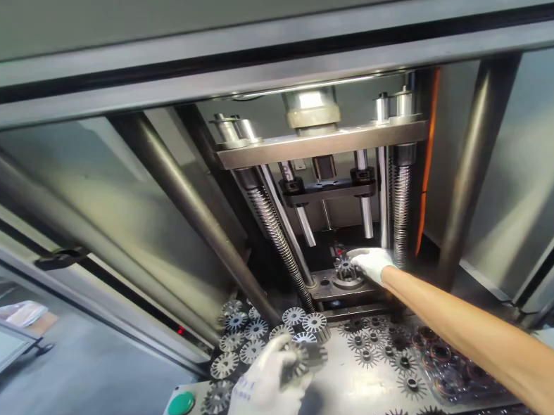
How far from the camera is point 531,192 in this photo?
0.329 meters

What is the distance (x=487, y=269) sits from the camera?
482 mm

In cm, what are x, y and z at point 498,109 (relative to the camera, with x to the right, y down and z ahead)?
(23.8, -14.2, 20.3)

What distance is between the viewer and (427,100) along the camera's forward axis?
0.342m

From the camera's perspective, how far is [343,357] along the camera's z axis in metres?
0.427

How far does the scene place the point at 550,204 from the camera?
0.300m

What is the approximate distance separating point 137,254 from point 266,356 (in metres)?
0.339

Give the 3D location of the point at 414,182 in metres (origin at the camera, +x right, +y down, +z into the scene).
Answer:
(0.293, -0.073, 0.427)

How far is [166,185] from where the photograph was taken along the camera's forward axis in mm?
296

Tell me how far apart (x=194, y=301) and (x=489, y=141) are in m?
0.721

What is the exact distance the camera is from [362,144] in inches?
10.37

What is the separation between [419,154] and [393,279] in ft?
1.041

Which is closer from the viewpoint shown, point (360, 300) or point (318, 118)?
point (318, 118)

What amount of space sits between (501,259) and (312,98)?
624 millimetres

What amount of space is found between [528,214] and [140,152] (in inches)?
25.18

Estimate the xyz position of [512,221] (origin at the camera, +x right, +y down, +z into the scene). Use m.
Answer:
(0.504, 0.038, 0.380)

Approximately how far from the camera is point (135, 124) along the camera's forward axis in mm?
265

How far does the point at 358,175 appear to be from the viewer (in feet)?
1.116

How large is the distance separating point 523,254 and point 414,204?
27.1cm
